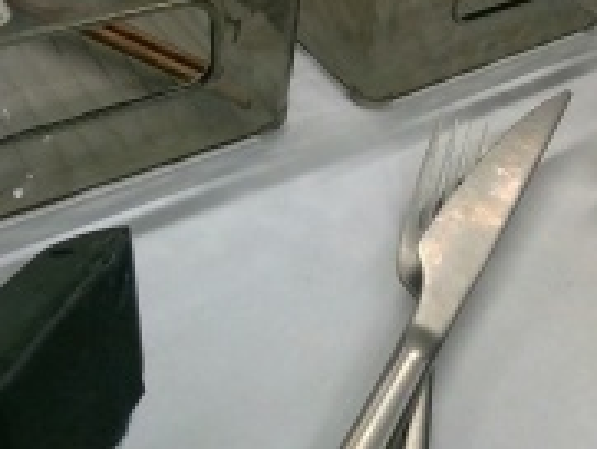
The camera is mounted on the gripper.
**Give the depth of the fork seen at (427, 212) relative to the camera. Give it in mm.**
In camera coordinates, the fork seen at (427, 212) has a depth of 239 millimetres.

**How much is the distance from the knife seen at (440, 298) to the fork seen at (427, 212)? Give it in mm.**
distance from the knife seen at (440, 298) to the fork seen at (427, 212) is roughly 45 millimetres

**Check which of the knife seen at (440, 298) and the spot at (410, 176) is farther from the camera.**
Between the knife seen at (440, 298) and the spot at (410, 176), the more distant from the lens is the spot at (410, 176).

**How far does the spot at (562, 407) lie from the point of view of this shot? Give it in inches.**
From the viewpoint of this photo, the spot at (562, 407) is 7.8 inches away.

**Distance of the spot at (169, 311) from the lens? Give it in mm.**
Looking through the camera, the spot at (169, 311) is about 208 millimetres away.

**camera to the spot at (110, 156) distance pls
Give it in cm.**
The depth of the spot at (110, 156) is 22.8 centimetres.

